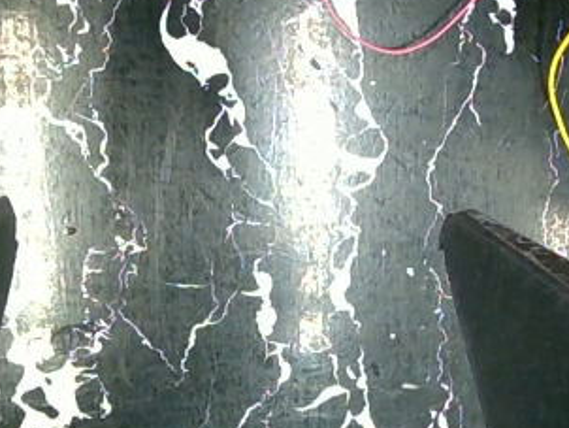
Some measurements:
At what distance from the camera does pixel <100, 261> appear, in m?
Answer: Approximately 0.300 m.
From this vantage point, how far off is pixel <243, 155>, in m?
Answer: Approximately 0.297 m.
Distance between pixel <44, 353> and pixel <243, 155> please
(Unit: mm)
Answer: Approximately 117 mm.
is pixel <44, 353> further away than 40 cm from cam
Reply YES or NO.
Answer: NO.
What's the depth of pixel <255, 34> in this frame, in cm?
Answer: Approximately 28.3 cm.
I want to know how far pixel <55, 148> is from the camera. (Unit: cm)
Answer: Approximately 28.3 cm.
